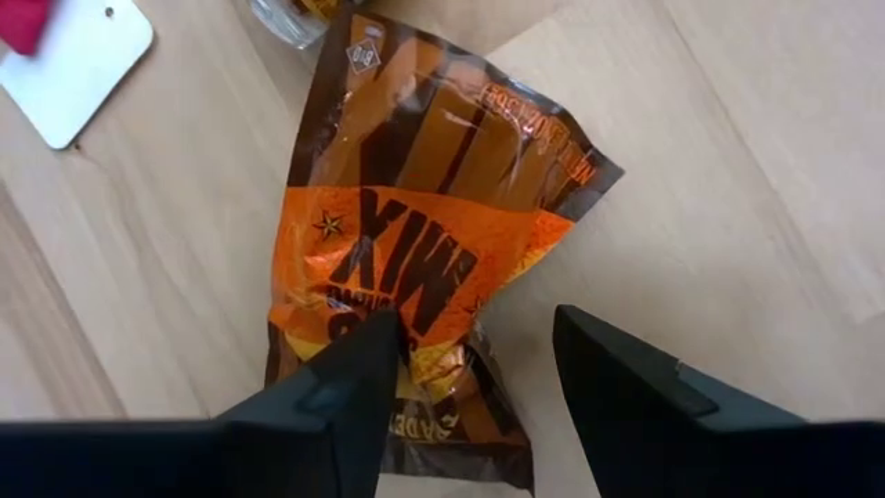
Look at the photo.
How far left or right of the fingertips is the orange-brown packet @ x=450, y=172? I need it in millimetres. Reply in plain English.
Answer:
Roughly 10 mm left.
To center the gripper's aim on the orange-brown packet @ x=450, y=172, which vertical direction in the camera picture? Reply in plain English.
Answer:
That's a move up.
